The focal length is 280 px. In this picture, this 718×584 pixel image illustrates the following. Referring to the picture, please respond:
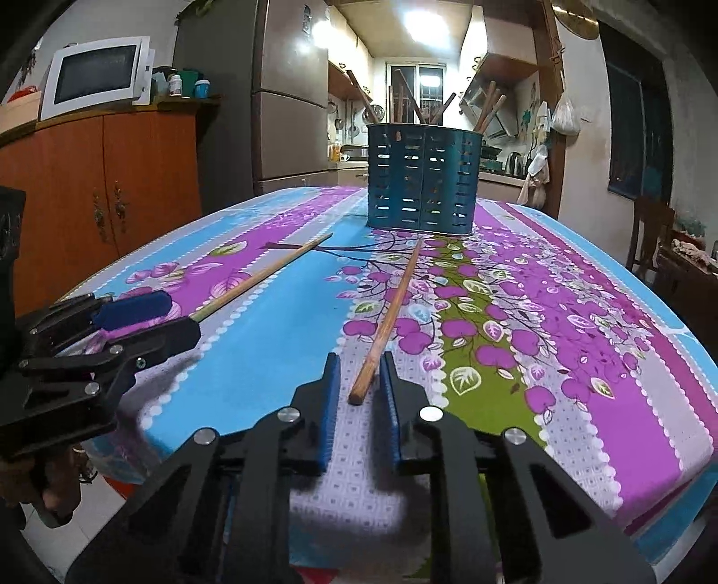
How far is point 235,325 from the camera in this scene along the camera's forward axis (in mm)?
164

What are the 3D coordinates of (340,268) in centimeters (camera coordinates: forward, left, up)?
(24.0, 1.7, 2.5)

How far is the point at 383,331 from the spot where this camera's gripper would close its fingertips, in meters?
0.036

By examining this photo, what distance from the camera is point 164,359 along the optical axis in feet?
0.336

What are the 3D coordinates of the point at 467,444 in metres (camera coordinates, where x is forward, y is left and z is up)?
(0.063, -0.029, -0.040)

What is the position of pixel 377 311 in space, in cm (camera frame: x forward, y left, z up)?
(18.1, -1.1, -0.9)

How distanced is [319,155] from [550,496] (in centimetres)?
140.3

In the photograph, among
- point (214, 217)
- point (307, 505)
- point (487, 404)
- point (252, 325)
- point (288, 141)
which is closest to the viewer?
point (307, 505)

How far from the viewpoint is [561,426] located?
0.300 feet

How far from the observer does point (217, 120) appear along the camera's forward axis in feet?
2.643

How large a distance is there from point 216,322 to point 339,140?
3.392 m

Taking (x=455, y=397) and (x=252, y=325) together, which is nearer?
(x=455, y=397)

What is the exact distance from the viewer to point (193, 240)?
0.341 m

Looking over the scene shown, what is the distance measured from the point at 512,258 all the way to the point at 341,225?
224 mm

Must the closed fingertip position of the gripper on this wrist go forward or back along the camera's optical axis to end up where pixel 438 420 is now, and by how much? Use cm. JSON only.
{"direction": "back", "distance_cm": 5.6}

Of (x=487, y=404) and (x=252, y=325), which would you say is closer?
(x=487, y=404)

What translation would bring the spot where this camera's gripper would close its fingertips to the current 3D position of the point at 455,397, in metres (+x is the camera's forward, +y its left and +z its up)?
(-0.014, -0.042, -0.010)

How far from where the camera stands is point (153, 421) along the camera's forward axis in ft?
0.303

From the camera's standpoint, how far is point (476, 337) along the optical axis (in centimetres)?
15.4

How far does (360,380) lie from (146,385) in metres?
0.117

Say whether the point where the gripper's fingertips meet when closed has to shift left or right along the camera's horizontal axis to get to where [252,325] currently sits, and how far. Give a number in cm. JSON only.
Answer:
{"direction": "left", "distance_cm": 6.9}

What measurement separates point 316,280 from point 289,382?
10.9 centimetres

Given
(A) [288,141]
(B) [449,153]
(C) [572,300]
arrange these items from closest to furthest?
(C) [572,300] < (B) [449,153] < (A) [288,141]

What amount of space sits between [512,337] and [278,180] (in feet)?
3.344

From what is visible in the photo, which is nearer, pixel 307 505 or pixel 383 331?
pixel 307 505

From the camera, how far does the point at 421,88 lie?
109.58 inches

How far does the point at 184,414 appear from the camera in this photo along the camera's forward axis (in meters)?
0.100
